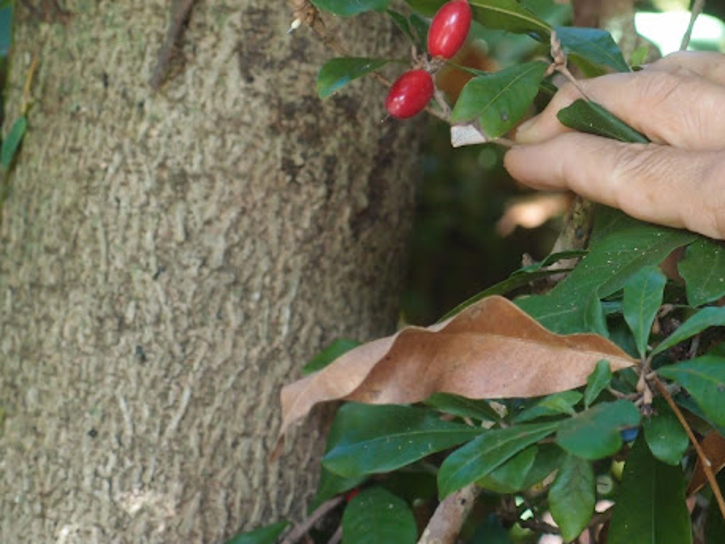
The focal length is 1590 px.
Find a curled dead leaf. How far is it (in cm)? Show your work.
Location: (458, 362)
Endpoints: (284, 388), (622, 350)
Span in the image = √((622 - 284)² + (388 - 350)²) = 340 px
True span ≈ 10.5 cm
Distance from the camera = focal length × true span / span in the image = 1590 × 10.5 / 340 = 49.1 cm
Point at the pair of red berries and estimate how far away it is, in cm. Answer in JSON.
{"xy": [437, 48], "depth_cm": 52.9}
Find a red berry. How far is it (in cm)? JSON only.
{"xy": [450, 29], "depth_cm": 52.6}
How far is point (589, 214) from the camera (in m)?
0.570
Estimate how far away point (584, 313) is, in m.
0.479
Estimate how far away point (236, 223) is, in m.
0.596
